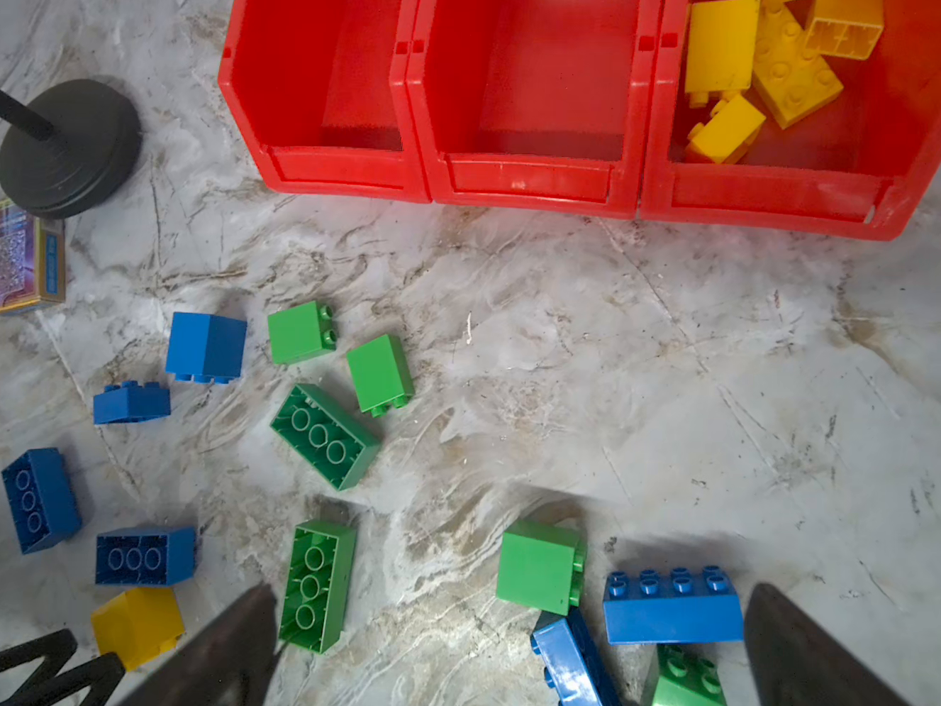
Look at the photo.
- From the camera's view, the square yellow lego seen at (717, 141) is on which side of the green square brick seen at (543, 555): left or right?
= right
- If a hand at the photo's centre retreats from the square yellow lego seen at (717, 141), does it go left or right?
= left
